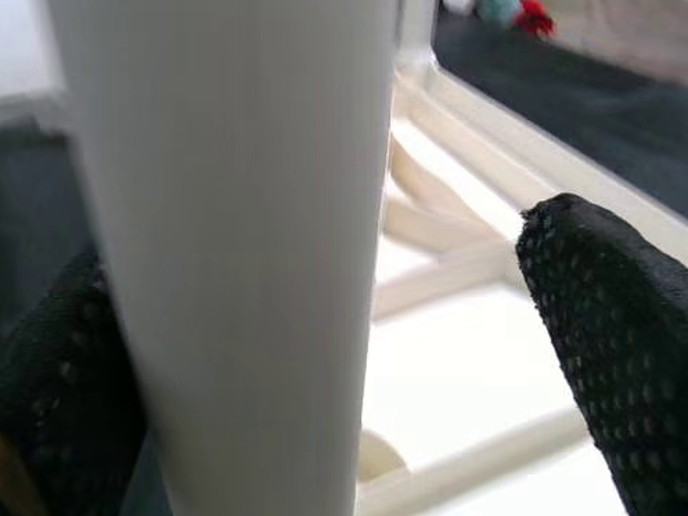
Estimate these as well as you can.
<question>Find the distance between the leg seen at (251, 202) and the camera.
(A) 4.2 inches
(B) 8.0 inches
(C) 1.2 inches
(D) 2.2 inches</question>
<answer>D</answer>
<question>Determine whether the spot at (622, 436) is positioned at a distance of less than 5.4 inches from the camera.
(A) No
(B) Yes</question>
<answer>B</answer>
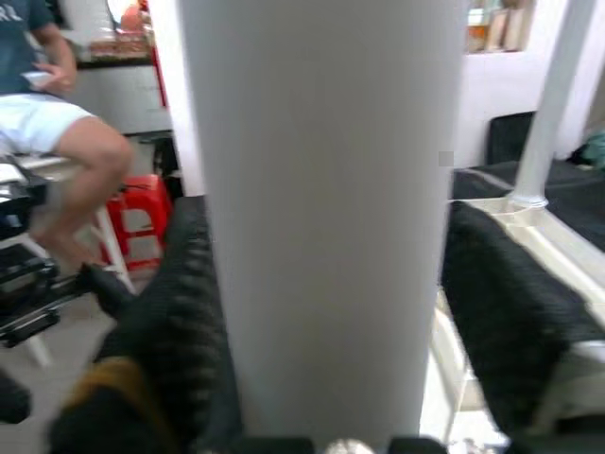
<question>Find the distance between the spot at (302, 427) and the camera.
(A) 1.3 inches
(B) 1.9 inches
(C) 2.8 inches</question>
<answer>C</answer>
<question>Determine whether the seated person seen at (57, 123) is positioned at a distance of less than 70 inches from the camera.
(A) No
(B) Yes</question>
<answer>B</answer>
